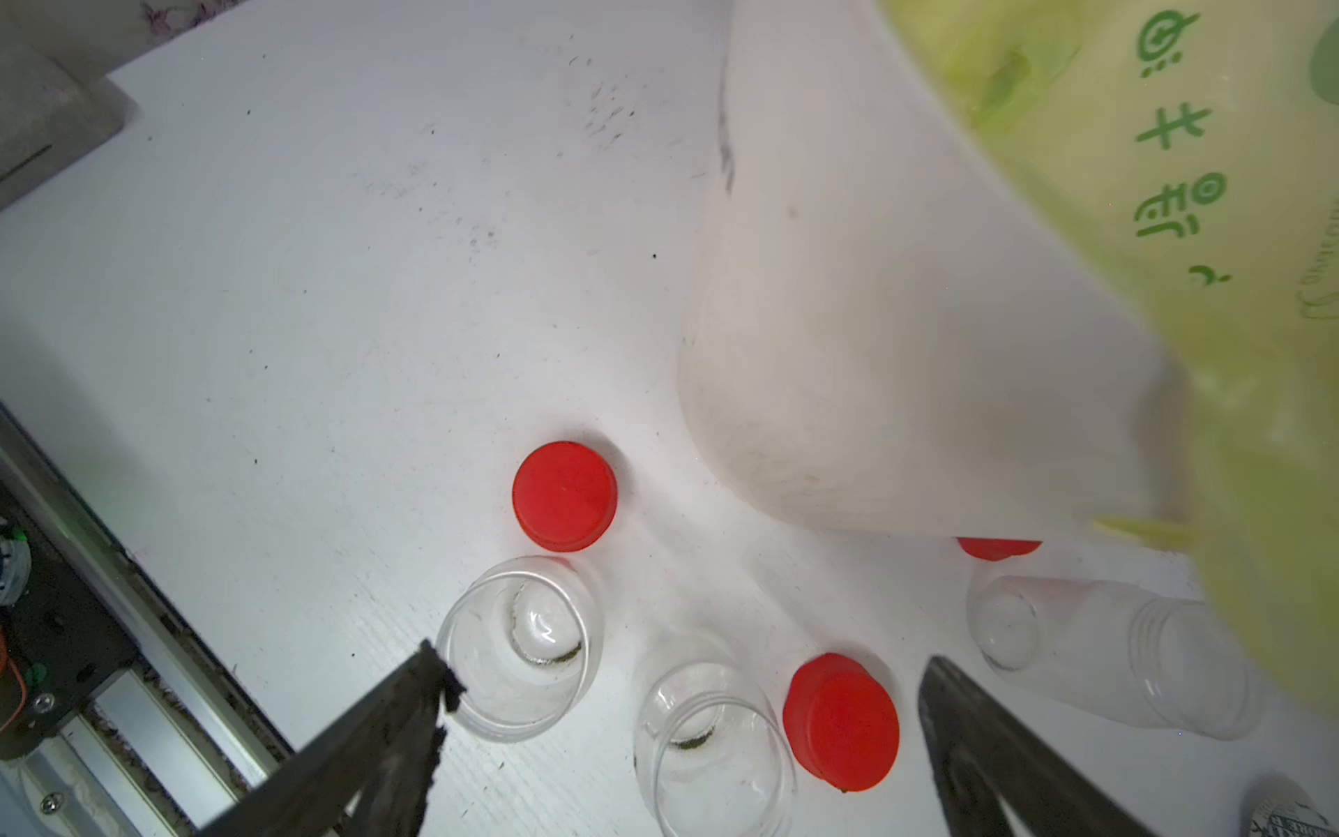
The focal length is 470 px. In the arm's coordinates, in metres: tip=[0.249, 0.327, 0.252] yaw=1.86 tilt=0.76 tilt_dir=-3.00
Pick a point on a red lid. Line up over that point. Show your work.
Red lid: at (839, 716)
Going straight down, the gripper lands at: (627, 596)
Offset right in the picture ≈ 0.135 m
Offset up in the picture ≈ -0.065 m
Picture right, in the arm's axes = (cos(yaw), sin(yaw)) = (cos(1.86), sin(1.86)) = (-0.285, 0.958)
Picture up, in the arm's axes = (-sin(yaw), cos(yaw)) = (-0.958, -0.285)
Move = offset right · picture right + offset up · picture up = 0.135 · (-0.285, 0.958) + (-0.065) · (-0.958, -0.285) = (0.024, 0.148) m
New position = tip + move = (0.249, 0.327) + (0.024, 0.148) = (0.273, 0.475) m
Distance to move = √(0.024² + 0.148²) = 0.150 m
Lined up before the move (within 0.02 m)? 0.150 ≥ 0.02, so no
